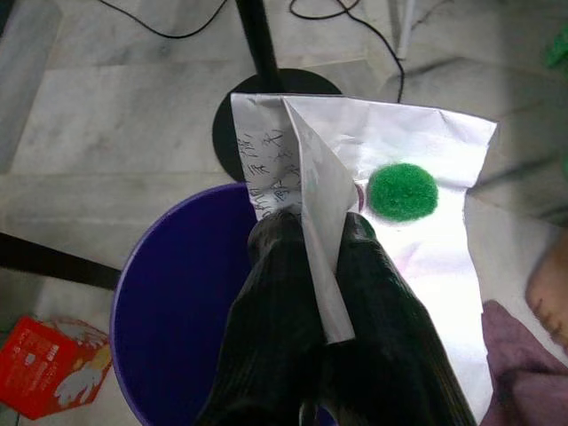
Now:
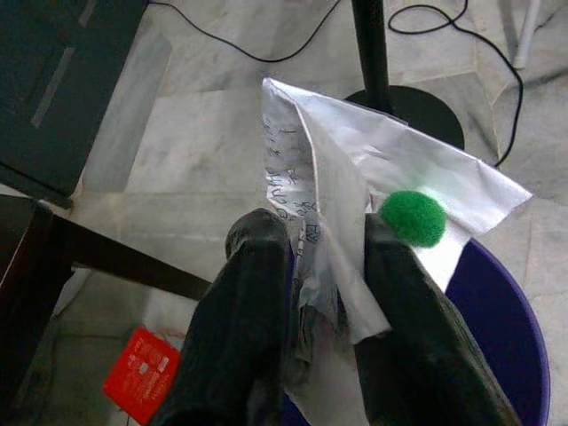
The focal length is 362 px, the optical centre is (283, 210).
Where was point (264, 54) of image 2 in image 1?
[166, 29]
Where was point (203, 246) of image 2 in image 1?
[102, 229]
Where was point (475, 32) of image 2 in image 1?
[366, 22]
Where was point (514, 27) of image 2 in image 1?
[399, 20]
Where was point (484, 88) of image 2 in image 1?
[372, 75]
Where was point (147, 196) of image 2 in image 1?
[37, 178]
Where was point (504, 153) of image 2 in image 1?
hidden
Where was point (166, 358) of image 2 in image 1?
[56, 347]
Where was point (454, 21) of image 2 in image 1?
[349, 10]
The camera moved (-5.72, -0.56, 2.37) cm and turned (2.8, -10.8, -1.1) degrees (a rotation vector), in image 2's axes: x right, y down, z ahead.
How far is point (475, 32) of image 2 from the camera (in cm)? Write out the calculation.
In image 1: (366, 22)
Lens distortion: small
With the camera's turn undone = (366, 22) rotated by (-2.8, 10.8, 1.1) degrees = (443, 35)
Parallax in x = 443 - 475 = -32 px
Pixels from centre = 443 - 283 = 160 px
Depth = (focal length × move right - pixels from centre × move ahead) / parallax = (362 × (-5.72) - 160 × 2.37) / (-32) = (-2070.64 - 379.2) / (-32) = -2449.84 / (-32) = 76.6 cm
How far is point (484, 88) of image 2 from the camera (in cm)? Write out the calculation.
In image 1: (372, 75)
Lens distortion: small
With the camera's turn undone = (372, 75) rotated by (-2.8, 10.8, 1.1) degrees = (449, 89)
Parallax in x = 449 - 484 = -35 px
Pixels from centre = 449 - 283 = 166 px
Depth = (focal length × move right - pixels from centre × move ahead) / parallax = (362 × (-5.72) - 166 × 2.37) / (-35) = (-2070.64 - 393.42) / (-35) = -2464.06 / (-35) = 70.4 cm
